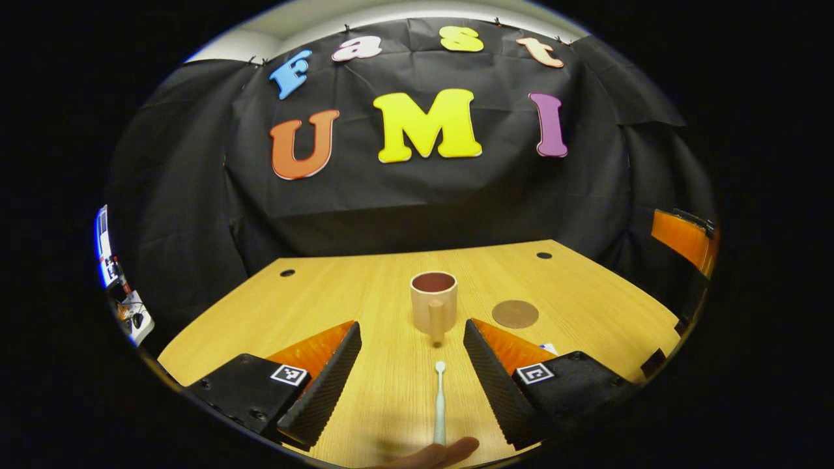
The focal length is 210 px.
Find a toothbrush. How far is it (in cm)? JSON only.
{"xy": [441, 363], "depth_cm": 23.9}
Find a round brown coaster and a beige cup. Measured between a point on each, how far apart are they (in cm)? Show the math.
Round brown coaster: at (513, 313), depth ≈ 33.1 cm
Beige cup: at (432, 284), depth ≈ 34.3 cm
Difference across the image ≈ 16.7 cm
Depth difference = 34.3 − 33.1 = 1.2 cm
Straight-line distance = √(difference across the image² + depth difference²) = √(16.7² + 1.2²) = 16.7 cm
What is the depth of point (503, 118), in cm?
56.2
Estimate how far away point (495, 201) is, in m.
0.651
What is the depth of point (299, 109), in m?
0.556
